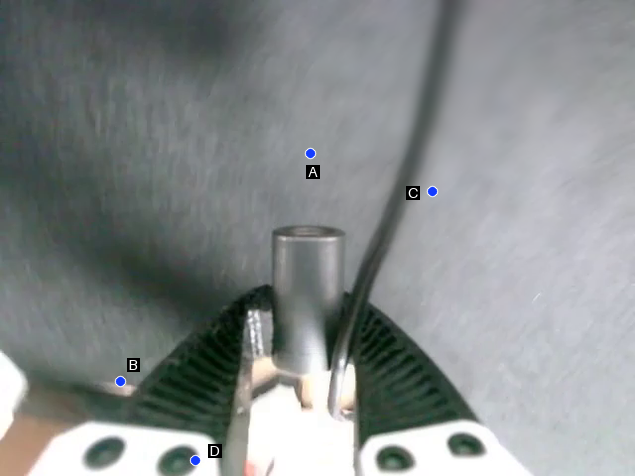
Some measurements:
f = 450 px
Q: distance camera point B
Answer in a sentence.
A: It's 26.6 centimeters away.
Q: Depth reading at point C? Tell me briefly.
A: 19.1 centimeters.
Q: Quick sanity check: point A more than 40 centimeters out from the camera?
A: no
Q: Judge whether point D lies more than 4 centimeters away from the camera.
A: yes
